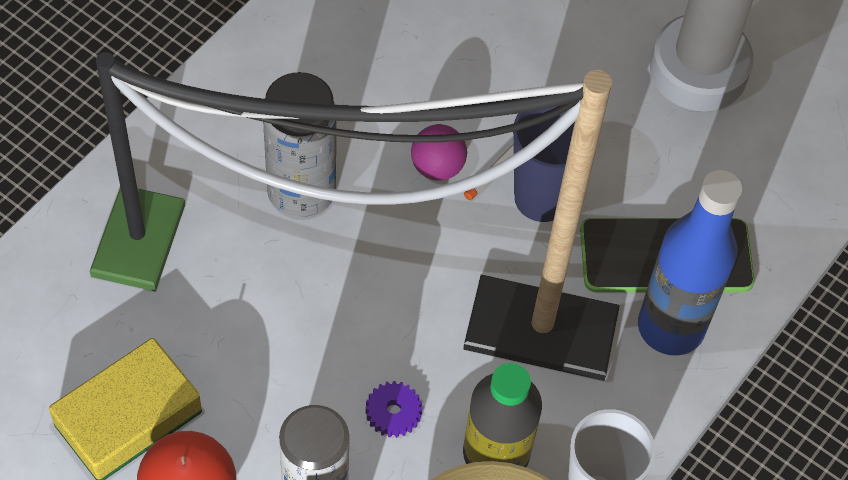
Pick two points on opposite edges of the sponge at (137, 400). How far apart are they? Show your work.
Actual size ≈ 10.7 cm
Endpoints: (71, 446), (180, 371)
Apparent size = √((180 − 71)² + (446 − 371)²) = 132 px
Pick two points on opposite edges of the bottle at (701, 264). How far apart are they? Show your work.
Actual size ≈ 5.9 cm
Endpoints: (660, 249), (729, 275)
Apparent size = √((729 − 660)² + (275 − 249)²) = 74 px
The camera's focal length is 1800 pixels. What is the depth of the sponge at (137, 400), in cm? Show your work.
Distance = focal length × actual size / apparent size = 1800 × 10.7 / 132 = 145.9 cm
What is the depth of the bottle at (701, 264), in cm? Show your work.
Distance = focal length × actual size / apparent size = 1800 × 5.9 / 74 = 143.5 cm
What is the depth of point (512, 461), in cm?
144.9
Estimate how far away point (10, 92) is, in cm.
263.5
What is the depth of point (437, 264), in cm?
158.5
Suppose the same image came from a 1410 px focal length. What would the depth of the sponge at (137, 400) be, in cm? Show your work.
Distance = focal length × actual size / apparent size = 1410 × 10.7 / 132 = 114.3 cm
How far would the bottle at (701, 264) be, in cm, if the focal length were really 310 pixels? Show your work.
Distance = focal length × actual size / apparent size = 310 × 5.9 / 74 = 24.7 cm
